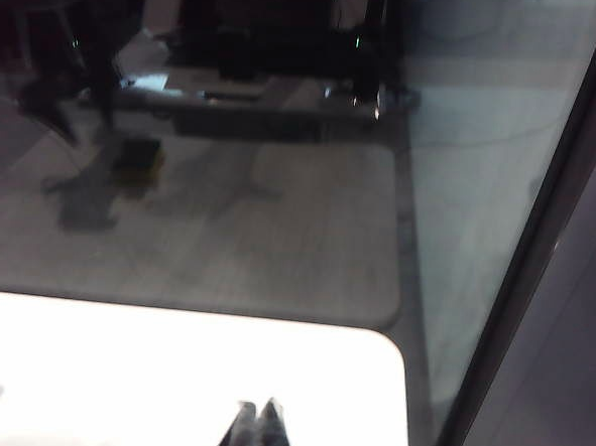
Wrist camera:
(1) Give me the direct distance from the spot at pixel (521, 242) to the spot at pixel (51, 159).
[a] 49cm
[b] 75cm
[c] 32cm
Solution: a
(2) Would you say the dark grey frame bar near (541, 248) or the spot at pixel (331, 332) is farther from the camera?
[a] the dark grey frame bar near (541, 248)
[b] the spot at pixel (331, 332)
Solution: b
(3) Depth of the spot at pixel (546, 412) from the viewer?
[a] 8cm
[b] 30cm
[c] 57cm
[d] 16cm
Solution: c
